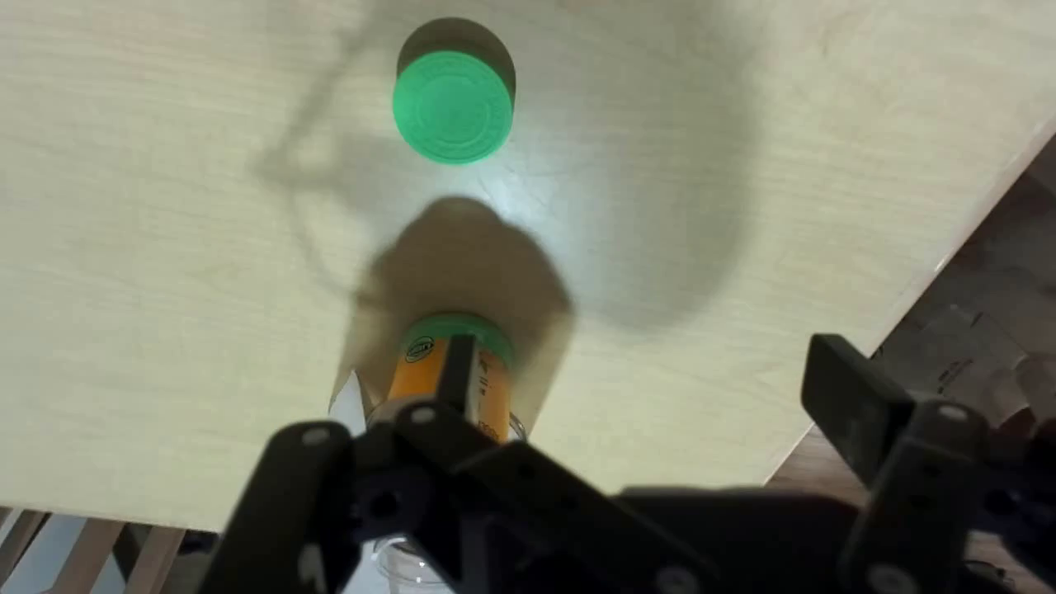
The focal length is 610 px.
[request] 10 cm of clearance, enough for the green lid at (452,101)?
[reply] yes
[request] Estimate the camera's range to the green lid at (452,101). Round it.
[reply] roughly 34 cm
